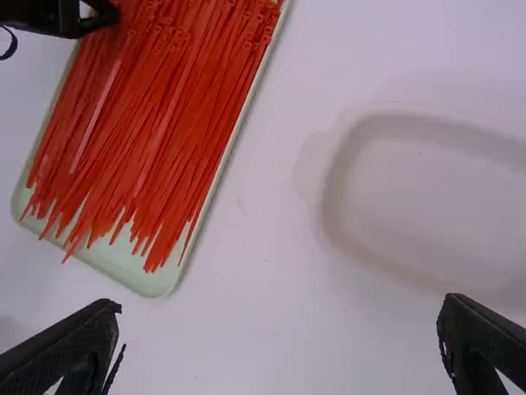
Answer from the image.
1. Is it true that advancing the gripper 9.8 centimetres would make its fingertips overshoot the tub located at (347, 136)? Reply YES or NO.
NO
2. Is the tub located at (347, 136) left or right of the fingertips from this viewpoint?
Right
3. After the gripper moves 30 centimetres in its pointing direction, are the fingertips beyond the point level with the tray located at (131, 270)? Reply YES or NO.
YES
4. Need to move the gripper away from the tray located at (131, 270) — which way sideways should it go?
Right
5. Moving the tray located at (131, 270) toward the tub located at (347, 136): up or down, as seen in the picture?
Up
